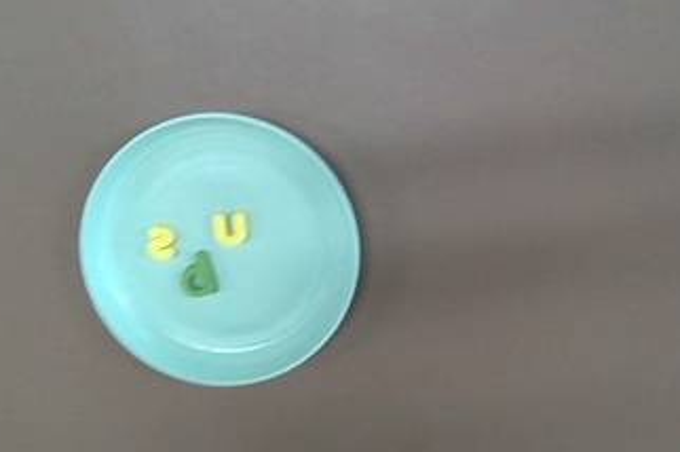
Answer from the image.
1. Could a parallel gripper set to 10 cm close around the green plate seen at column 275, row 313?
no
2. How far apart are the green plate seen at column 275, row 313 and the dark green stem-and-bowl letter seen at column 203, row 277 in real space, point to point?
about 5.9 cm
